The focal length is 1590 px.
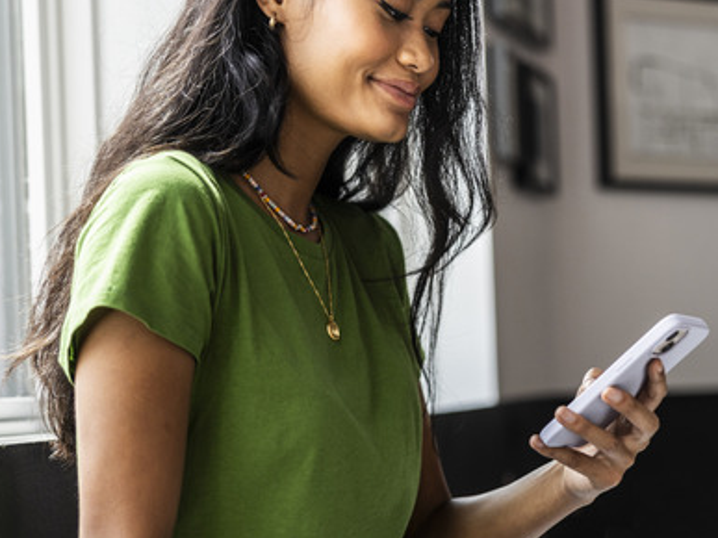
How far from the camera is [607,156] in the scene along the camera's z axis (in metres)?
3.71

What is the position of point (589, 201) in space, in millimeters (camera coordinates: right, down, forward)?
(540, -159, 3707)

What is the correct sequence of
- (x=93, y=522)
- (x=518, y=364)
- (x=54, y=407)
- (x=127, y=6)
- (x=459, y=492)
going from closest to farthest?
(x=93, y=522) < (x=54, y=407) < (x=127, y=6) < (x=459, y=492) < (x=518, y=364)

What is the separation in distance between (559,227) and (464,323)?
75cm

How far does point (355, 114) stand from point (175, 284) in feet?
0.96

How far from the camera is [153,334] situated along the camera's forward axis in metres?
1.16

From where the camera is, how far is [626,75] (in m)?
3.77

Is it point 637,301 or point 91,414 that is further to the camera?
point 637,301

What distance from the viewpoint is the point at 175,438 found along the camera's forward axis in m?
1.16

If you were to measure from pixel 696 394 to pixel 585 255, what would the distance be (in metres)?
0.44

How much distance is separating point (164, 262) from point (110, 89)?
810 mm

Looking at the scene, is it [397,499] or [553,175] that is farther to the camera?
[553,175]

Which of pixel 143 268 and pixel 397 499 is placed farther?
pixel 397 499

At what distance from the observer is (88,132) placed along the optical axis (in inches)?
76.9

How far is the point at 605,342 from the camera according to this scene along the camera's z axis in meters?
3.67

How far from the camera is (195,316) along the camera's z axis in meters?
1.19

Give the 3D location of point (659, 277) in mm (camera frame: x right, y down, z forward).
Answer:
(725, 20, 3794)

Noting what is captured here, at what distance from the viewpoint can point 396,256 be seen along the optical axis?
161 centimetres

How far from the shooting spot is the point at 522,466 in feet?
10.5

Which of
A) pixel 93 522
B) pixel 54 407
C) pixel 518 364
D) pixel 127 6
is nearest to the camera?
pixel 93 522

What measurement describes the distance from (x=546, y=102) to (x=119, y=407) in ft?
8.13

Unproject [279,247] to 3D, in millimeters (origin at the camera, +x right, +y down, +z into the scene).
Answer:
(-67, -18, 1360)
